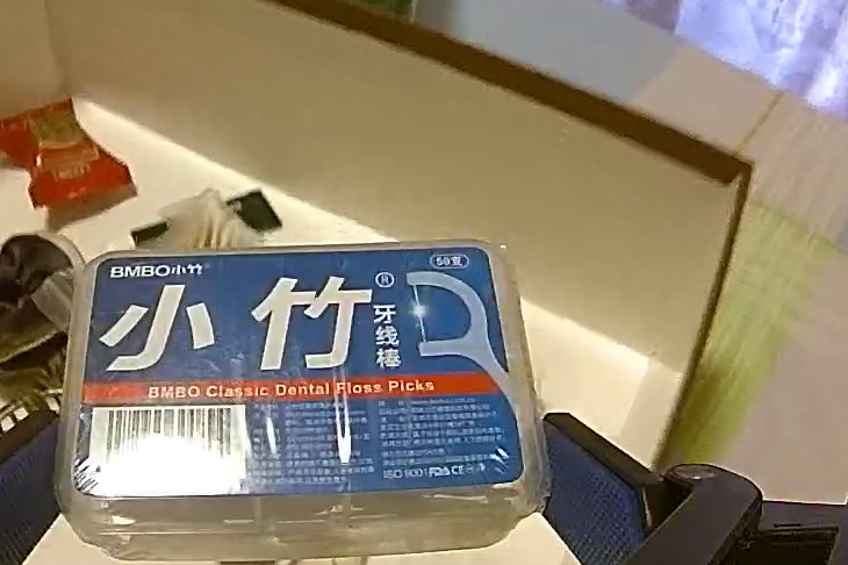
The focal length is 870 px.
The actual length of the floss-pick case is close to 2.9 in.
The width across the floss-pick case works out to 2.0 in.
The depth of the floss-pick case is 5.0 in.
